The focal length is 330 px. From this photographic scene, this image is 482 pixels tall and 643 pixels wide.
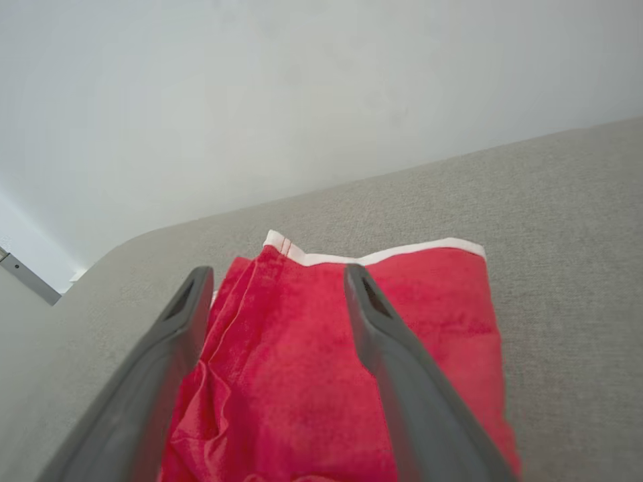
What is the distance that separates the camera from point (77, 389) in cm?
30.3

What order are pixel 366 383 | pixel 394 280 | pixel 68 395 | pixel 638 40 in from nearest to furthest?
1. pixel 366 383
2. pixel 394 280
3. pixel 68 395
4. pixel 638 40

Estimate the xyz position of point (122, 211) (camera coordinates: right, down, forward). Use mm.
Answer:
(-507, -76, 790)

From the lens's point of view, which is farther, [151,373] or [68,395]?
[68,395]

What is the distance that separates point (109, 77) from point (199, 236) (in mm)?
370

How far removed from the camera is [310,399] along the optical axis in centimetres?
14.4

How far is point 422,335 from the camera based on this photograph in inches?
6.03

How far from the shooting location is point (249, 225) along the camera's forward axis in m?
0.432

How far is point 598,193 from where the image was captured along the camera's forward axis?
0.232 m

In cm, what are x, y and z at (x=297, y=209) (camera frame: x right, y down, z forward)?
(-3.2, -4.0, 41.3)

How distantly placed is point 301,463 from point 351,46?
0.489m

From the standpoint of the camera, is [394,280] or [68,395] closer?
[394,280]

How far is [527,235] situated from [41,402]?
0.491 m

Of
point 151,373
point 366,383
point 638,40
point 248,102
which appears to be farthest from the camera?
point 248,102

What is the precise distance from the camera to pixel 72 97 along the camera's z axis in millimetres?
620

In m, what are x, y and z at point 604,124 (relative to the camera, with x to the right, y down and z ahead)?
(0.251, -0.103, 0.311)

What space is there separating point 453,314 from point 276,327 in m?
0.096

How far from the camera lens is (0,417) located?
0.335 meters

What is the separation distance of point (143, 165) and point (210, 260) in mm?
416

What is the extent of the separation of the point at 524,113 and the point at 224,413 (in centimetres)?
50.9

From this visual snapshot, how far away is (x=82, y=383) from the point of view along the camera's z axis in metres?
0.306

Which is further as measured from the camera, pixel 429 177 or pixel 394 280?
pixel 429 177

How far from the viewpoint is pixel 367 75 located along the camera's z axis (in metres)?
0.479
